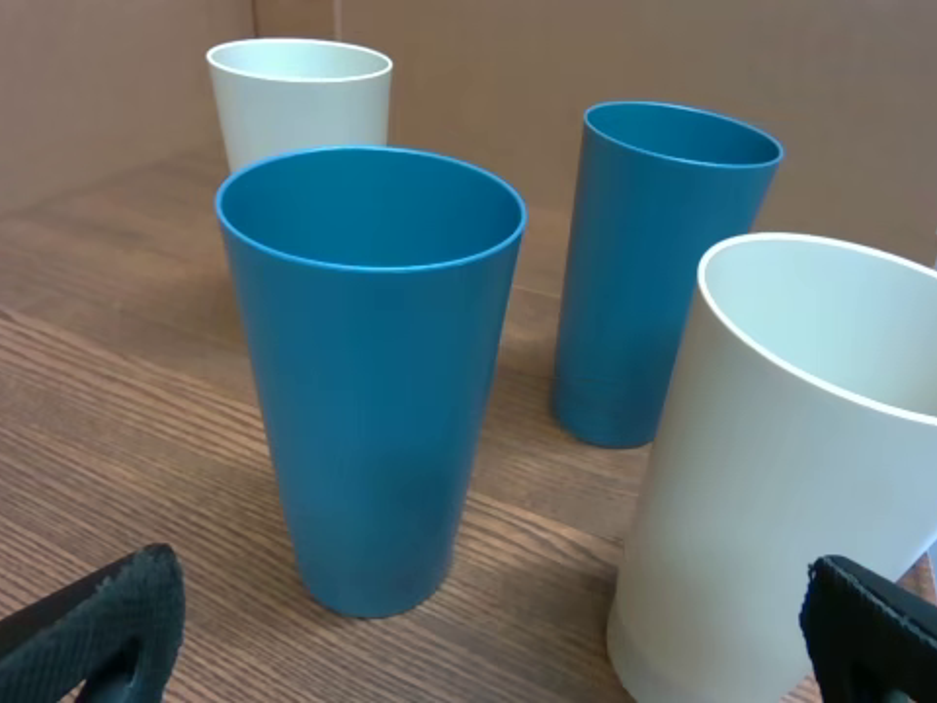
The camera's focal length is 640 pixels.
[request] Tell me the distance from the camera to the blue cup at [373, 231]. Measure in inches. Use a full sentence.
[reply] The scene depth at the blue cup at [373, 231] is 9.3 inches.
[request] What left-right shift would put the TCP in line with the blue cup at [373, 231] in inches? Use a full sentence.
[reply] To be in line with the blue cup at [373, 231], the fingertips should slide 1.8 inches to the left.
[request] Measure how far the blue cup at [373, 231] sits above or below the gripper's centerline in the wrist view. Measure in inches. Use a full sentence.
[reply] Looking through the wrist camera, the vertical separation between the gripper's forward line and the blue cup at [373, 231] is 0.4 inches up.
